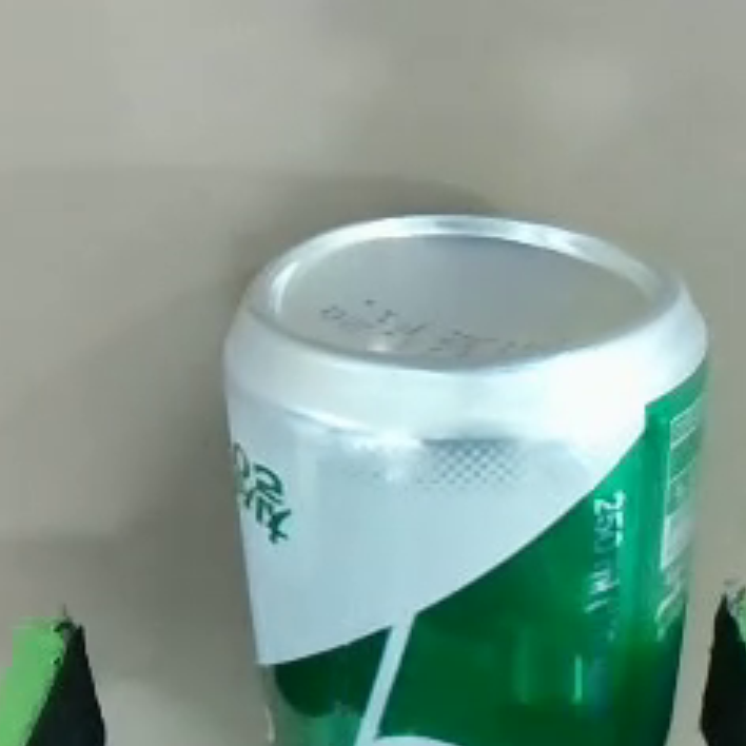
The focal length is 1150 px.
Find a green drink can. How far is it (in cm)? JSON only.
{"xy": [463, 390], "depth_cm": 9.4}
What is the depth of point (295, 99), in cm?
13.1
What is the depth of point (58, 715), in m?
0.119
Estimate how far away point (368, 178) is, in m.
0.135
